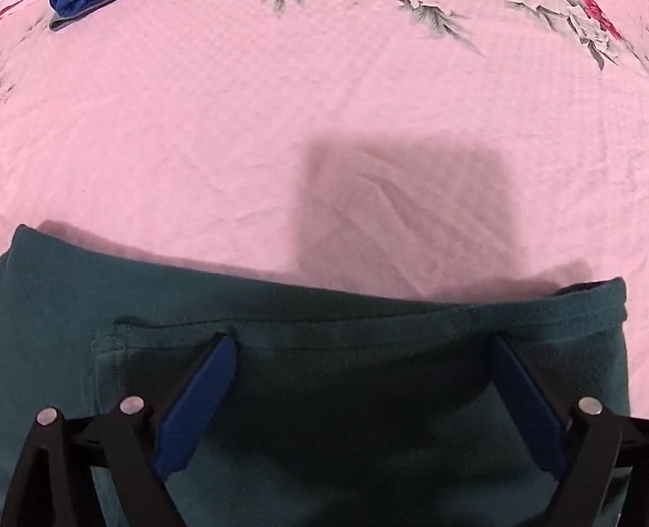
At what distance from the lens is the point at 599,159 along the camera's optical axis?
14.8cm

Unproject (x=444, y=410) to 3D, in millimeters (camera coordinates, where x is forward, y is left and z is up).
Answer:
(106, -40, -52)

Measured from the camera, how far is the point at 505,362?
0.295ft

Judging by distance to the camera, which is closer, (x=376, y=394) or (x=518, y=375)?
(x=518, y=375)

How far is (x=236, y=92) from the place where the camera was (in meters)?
0.160

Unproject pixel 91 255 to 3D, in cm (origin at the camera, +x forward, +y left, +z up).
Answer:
(12.2, 10.0, 0.2)

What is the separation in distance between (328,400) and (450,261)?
0.243ft

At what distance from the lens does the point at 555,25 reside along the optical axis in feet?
0.599

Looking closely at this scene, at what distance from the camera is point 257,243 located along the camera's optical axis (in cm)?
13.8

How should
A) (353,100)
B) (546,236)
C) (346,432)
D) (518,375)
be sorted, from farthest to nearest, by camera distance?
(353,100)
(546,236)
(346,432)
(518,375)

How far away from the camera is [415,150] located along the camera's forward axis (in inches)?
5.87

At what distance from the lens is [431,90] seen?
159 mm

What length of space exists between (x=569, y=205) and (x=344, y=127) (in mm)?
122

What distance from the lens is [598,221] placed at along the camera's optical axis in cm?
13.7

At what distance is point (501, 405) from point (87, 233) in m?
0.197

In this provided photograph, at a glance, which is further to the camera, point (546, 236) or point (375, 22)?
point (375, 22)

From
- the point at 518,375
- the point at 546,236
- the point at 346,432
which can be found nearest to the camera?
the point at 518,375

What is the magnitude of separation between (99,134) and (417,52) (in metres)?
0.193

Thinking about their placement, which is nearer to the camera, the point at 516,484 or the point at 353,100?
the point at 516,484

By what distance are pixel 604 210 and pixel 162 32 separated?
0.992ft

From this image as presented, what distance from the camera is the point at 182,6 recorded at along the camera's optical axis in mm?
184

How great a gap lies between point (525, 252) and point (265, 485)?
0.473 ft

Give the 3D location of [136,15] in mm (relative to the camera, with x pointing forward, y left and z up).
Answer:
(186, 157, 190)
